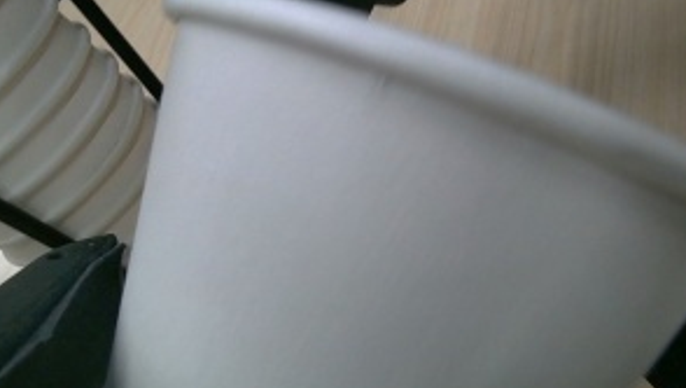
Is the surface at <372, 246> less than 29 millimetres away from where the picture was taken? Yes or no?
No
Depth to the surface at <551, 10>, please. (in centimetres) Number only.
24.1
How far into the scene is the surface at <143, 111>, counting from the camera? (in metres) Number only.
0.199
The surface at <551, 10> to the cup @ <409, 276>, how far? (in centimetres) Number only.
23.0
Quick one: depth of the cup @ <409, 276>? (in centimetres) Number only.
5.0
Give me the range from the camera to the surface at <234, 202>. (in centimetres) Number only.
6.0
